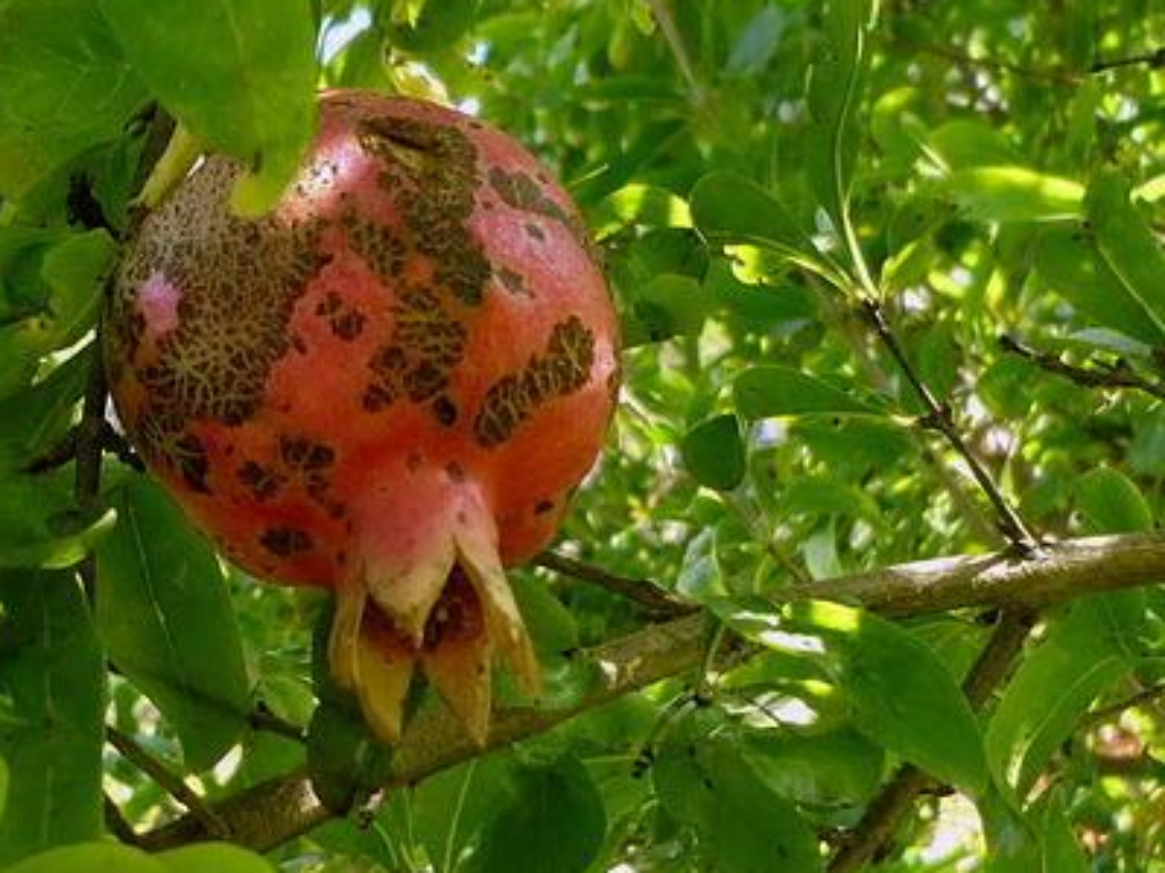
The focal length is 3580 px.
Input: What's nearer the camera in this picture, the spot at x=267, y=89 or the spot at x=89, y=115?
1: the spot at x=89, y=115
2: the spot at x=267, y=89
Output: 2
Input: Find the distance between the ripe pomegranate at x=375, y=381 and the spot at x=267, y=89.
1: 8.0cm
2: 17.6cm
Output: 1
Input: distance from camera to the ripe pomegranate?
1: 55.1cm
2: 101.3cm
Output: 1
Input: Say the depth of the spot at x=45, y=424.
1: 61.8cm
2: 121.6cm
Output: 1
